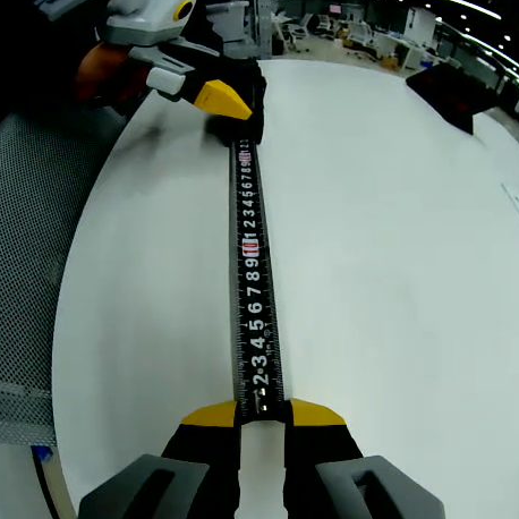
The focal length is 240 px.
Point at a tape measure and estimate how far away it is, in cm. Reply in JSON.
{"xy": [256, 351], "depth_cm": 11.9}
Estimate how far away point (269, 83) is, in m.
0.28
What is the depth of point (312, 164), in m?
0.20
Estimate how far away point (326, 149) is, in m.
0.20
